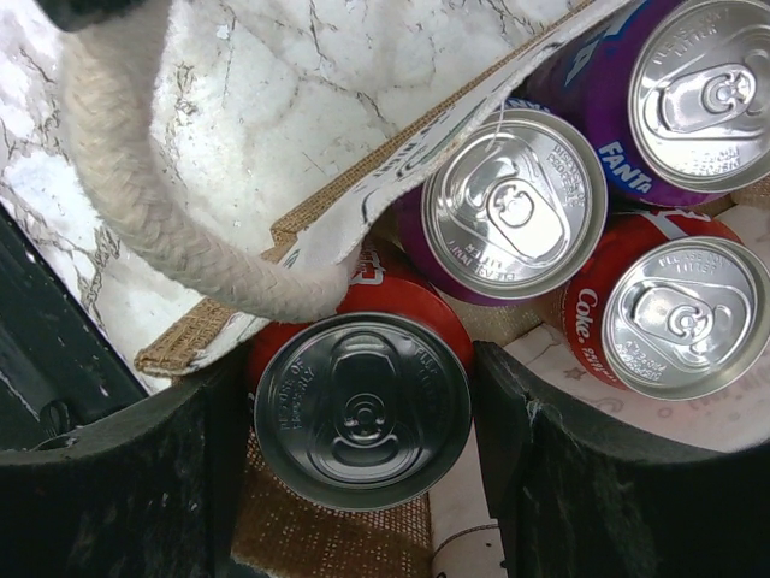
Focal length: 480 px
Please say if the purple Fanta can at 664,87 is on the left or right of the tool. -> right
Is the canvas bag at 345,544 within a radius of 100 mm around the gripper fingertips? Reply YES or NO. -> YES
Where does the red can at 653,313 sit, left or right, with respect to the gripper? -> right
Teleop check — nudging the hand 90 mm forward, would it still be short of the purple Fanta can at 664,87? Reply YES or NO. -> NO
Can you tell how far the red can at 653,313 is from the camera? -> roughly 145 mm
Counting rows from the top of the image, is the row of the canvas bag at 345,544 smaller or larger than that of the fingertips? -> larger
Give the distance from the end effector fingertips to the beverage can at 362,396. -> roughly 35 mm
